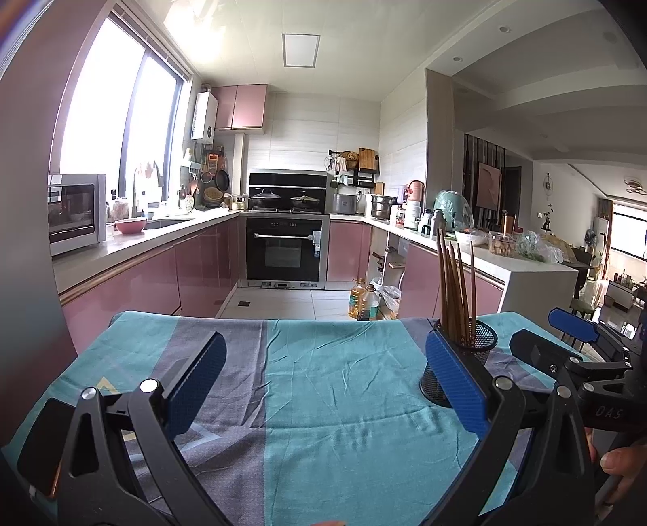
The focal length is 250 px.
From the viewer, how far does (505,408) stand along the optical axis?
0.053m

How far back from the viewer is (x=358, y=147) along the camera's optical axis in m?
2.662

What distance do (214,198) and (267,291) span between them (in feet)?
3.767

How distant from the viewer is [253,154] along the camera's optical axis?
100.17 inches

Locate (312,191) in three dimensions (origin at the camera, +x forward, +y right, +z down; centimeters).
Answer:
(258.3, -13.3, -75.1)

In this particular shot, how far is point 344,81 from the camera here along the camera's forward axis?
81.59 inches

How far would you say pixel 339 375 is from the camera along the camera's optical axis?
312 mm

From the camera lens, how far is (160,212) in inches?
60.91

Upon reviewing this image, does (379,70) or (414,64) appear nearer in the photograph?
(414,64)

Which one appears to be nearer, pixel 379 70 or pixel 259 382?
pixel 259 382

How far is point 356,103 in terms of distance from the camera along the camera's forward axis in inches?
99.33

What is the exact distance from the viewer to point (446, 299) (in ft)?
1.003

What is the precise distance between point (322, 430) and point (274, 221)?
2176 mm

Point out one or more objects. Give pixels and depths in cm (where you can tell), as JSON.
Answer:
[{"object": "cup", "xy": [481, 344]}, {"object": "black oven", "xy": [285, 252], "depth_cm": 236.2}]

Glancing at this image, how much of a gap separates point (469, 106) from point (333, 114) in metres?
1.617

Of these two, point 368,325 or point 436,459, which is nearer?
point 436,459

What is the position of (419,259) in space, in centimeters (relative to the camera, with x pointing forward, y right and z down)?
(127.2, 50.6, -1.3)

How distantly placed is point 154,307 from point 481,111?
3.242m
